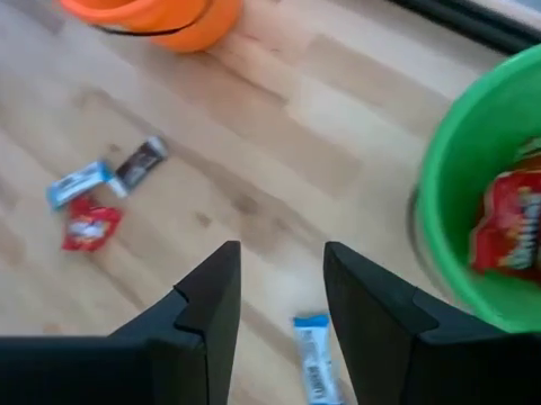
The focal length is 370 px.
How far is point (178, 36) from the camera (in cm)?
33.9
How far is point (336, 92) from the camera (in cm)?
35.4
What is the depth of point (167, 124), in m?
0.41
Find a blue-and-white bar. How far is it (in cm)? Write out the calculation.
Location: (315, 354)
Endpoints: (300, 363), (331, 358)
Span in the image = sqrt((331 - 300)^2 + (363 - 358)^2) = 31 px
True span: about 2.8 cm
Depth = focal length * true span / span in the image = 370 * 2.8 / 31 = 33.4 cm
